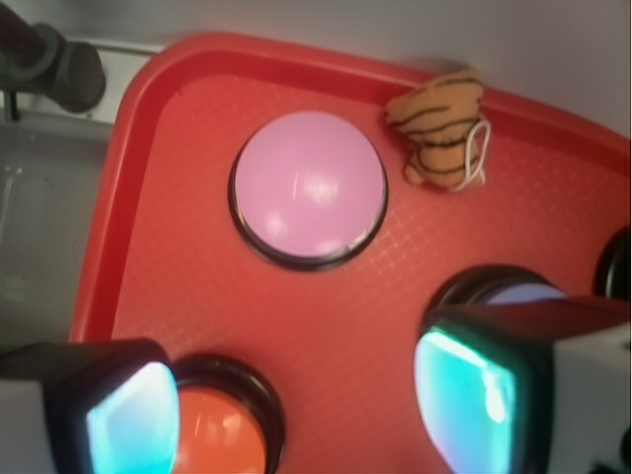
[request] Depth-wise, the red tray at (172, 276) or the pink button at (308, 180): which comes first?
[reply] pink button
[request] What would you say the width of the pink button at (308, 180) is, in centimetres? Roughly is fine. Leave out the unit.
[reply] 7
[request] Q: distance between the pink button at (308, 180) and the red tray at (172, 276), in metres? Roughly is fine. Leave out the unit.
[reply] 0.10
